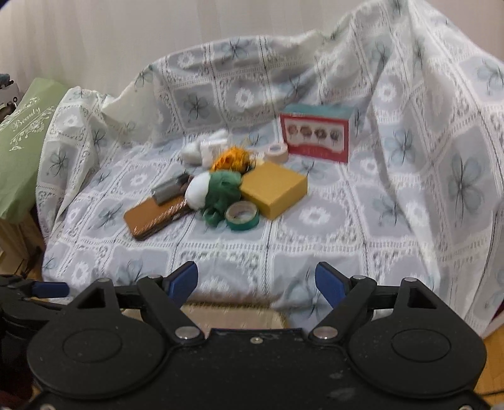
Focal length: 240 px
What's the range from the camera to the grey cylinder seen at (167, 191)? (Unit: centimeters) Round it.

35 centimeters

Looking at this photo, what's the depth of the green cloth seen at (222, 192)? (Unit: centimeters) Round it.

33 centimeters

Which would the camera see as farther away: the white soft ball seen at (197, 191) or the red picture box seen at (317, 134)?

the red picture box

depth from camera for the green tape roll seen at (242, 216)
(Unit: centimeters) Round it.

34 centimeters

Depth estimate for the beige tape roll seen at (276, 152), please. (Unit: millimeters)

451 millimeters

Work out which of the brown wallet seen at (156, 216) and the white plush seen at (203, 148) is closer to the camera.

the brown wallet

